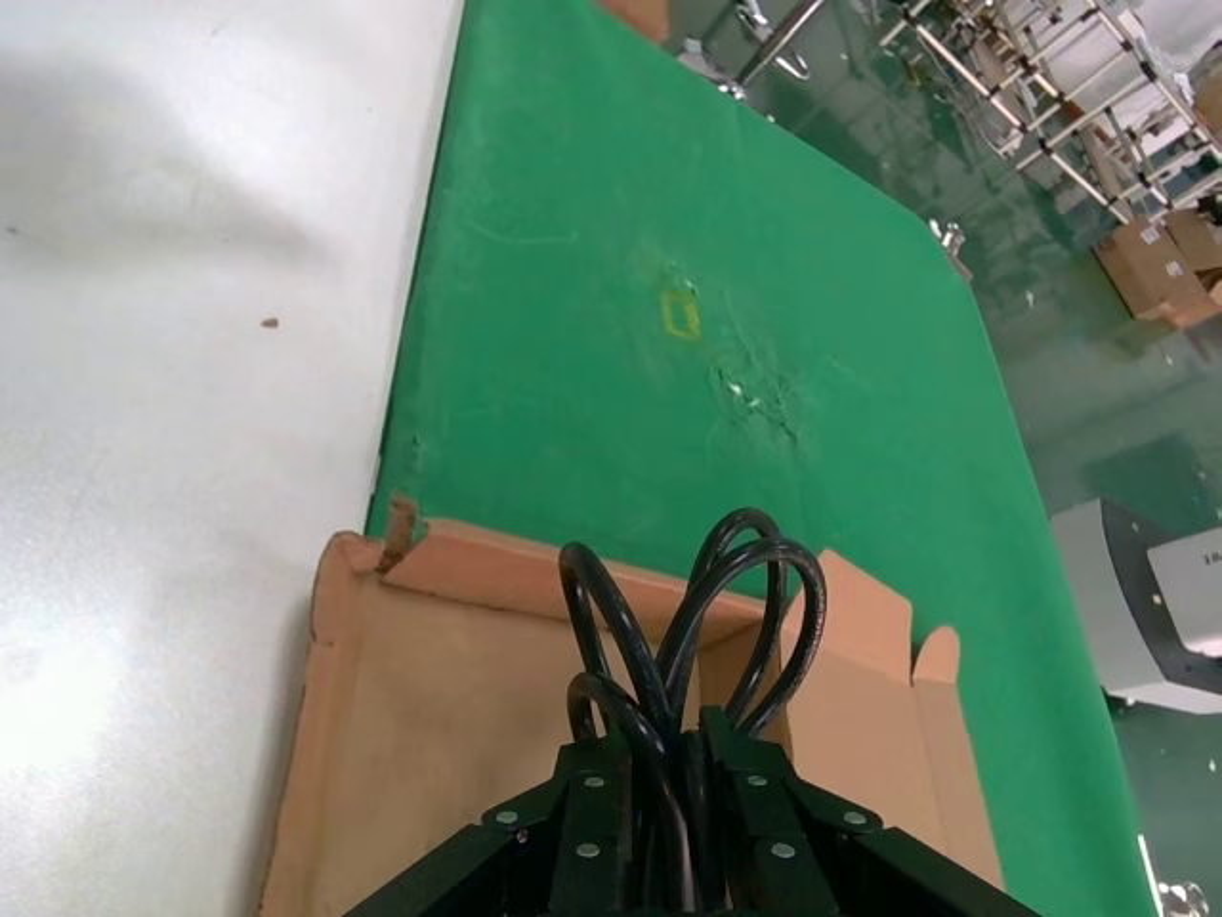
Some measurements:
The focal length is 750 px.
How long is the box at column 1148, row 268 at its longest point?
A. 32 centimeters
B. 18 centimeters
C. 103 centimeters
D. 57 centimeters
D.
